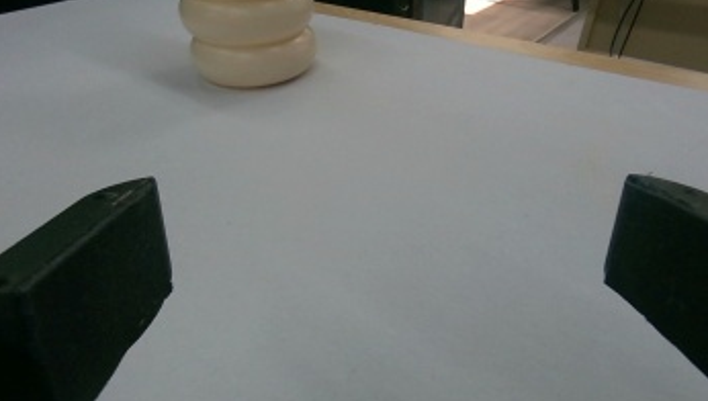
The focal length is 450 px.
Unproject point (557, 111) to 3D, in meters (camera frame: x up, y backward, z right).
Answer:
(0.061, -0.305, 0.140)

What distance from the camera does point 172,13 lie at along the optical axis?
52.4cm

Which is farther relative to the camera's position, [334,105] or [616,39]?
[616,39]

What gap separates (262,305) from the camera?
0.179 metres

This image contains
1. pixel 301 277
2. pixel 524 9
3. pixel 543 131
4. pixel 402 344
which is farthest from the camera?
pixel 524 9

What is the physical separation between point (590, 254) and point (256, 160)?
0.183 metres

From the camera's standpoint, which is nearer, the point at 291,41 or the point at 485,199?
the point at 485,199

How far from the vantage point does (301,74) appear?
0.369m

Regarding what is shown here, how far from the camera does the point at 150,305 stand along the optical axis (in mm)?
80

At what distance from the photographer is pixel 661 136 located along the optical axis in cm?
27.3

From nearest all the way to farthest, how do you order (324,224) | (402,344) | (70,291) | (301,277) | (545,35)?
(70,291), (402,344), (301,277), (324,224), (545,35)

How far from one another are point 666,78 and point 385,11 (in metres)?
1.381

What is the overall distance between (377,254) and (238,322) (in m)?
0.066

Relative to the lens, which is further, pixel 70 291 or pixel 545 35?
pixel 545 35

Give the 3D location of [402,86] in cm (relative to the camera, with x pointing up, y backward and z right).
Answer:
(8.8, -34.4, 3.7)

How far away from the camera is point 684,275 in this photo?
0.239 feet

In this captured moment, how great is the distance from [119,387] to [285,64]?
254 millimetres

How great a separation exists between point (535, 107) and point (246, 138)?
0.652ft

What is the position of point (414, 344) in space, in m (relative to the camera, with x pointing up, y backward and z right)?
(-0.053, -0.163, 0.022)

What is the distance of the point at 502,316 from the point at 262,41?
255 mm

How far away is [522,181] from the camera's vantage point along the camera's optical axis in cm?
24.1

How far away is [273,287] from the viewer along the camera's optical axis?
186mm

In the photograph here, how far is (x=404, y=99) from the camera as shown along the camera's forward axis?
1.071ft
